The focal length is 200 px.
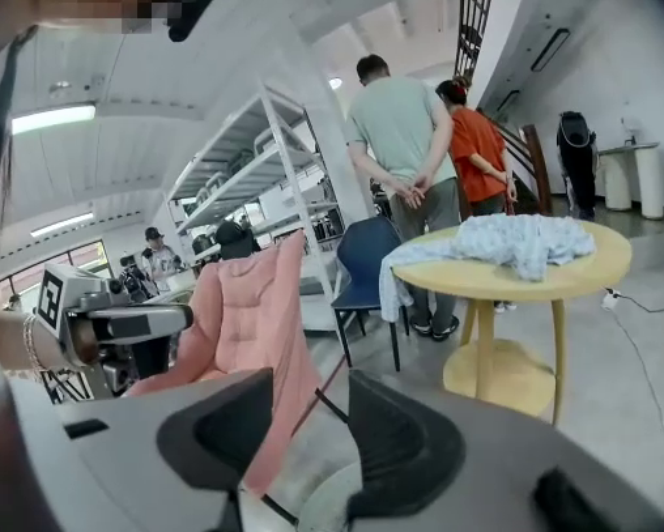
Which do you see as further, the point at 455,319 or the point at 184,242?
the point at 184,242

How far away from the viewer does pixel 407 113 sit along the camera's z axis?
2.686ft

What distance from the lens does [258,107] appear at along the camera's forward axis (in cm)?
114.6

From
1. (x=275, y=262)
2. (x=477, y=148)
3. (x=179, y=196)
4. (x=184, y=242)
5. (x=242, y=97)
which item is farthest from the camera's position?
(x=184, y=242)

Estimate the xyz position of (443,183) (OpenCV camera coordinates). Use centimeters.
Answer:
(55.9, -40.8, 89.4)

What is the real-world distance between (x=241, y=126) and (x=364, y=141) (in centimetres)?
101.0

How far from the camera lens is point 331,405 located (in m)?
0.733

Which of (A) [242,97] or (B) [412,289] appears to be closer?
(B) [412,289]

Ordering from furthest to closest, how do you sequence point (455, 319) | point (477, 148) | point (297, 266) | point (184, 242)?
point (184, 242) → point (455, 319) → point (477, 148) → point (297, 266)

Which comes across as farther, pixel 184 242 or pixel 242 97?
pixel 184 242

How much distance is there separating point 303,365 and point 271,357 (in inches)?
6.17

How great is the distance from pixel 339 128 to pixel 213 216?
168.6cm

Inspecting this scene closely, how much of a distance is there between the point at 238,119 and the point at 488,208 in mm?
1781

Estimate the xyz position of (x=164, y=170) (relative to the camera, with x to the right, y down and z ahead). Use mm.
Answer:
(-2968, -1774, 2643)

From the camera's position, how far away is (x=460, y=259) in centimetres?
36.4

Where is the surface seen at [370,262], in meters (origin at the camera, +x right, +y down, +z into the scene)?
(0.249, -0.026, 1.269)

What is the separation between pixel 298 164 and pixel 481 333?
5.486ft

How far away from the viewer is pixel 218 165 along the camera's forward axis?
5.729ft

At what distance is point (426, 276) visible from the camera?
1.110 ft

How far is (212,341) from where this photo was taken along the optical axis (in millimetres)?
734

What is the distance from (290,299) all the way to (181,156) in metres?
3.426

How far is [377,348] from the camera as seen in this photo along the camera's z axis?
1282 millimetres

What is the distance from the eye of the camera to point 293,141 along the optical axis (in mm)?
1285
